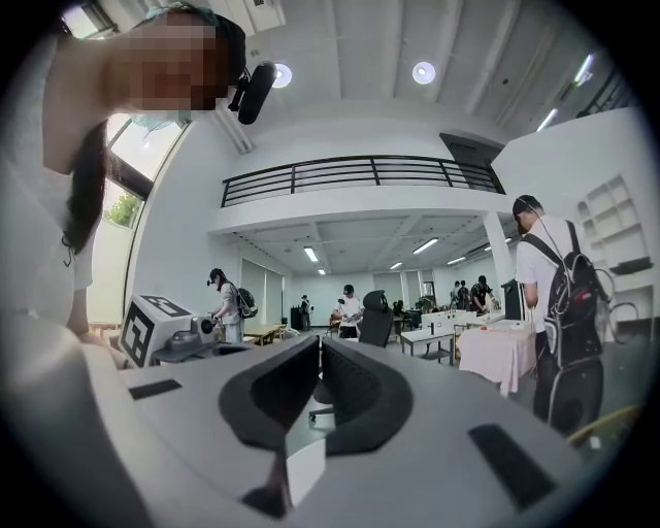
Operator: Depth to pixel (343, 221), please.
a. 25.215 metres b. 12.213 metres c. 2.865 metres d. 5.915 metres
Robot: c
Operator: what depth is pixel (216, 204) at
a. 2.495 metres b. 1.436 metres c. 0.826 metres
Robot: a
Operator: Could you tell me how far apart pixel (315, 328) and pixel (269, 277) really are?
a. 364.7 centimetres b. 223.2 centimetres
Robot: b
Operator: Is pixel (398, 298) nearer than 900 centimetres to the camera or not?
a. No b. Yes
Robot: b
